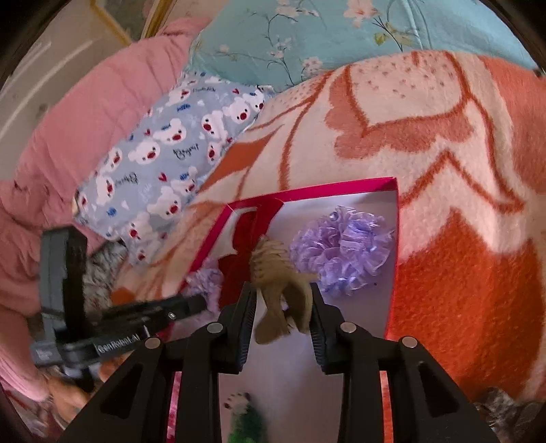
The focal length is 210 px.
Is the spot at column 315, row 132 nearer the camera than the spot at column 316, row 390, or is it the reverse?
the spot at column 316, row 390
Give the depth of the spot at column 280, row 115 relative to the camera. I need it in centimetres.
39.9 centimeters
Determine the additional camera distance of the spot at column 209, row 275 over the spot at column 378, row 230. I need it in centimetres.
7.9 centimeters
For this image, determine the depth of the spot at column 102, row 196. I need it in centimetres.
34.7 centimeters
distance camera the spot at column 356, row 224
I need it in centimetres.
14.0 centimeters
